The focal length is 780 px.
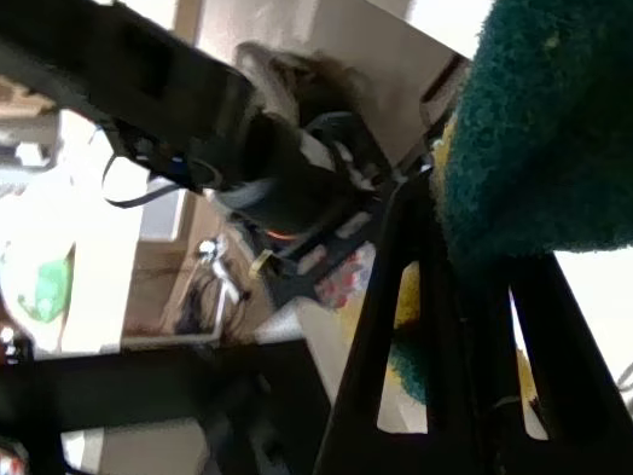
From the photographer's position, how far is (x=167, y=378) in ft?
0.946

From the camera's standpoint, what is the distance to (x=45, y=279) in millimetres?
1691

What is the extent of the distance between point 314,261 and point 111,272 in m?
0.912

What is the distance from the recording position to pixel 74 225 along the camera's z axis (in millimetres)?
1661

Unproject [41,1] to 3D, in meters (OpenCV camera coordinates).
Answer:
(-0.165, -0.142, 0.482)

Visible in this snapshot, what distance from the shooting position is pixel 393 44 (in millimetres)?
2217

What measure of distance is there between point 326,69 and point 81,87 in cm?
211.7

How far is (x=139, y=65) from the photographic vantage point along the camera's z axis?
0.512 m

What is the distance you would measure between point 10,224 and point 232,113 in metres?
1.366

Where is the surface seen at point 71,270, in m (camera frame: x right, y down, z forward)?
(-0.514, 0.069, 1.683)

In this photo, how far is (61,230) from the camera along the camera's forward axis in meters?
1.680

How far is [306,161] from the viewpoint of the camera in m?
0.618

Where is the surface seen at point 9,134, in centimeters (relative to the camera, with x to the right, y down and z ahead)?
(-76.3, -25.6, 199.6)

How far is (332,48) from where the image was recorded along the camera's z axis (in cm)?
253.6

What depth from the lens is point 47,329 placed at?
175.6cm
